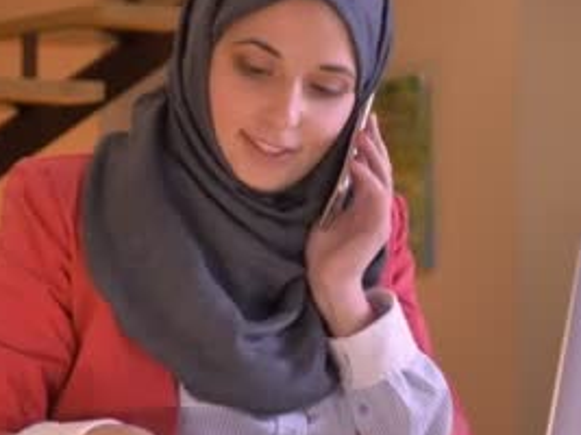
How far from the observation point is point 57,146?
6745 mm

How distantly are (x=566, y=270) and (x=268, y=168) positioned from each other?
141 inches

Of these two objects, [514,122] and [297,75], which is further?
[514,122]

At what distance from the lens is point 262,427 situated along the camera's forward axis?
2202 mm

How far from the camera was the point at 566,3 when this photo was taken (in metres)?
5.68

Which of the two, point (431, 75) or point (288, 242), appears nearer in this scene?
point (288, 242)

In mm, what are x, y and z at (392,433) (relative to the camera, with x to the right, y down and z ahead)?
(109, 230, 2216)

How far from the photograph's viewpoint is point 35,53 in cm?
635

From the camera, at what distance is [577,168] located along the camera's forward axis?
5706 mm

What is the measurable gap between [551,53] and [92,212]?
11.8 feet

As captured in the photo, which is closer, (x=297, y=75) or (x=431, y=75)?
(x=297, y=75)

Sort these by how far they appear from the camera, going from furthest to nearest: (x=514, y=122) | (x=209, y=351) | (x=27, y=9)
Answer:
(x=27, y=9) → (x=514, y=122) → (x=209, y=351)

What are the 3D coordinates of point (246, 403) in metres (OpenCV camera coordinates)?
(-0.05, 0.19, 2.18)

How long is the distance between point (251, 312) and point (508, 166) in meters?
3.45

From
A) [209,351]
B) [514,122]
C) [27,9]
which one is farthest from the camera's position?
[27,9]

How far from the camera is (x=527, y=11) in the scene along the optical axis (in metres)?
5.60

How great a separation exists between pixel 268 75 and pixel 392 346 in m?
0.32

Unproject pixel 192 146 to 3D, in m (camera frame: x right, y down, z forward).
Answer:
(-0.10, -0.08, 2.23)

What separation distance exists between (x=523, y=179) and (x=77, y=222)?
11.6 feet

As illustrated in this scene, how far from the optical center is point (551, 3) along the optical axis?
564cm

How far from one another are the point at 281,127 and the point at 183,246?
160 mm

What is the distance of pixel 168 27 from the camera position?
620cm

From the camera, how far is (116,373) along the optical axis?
2160 mm
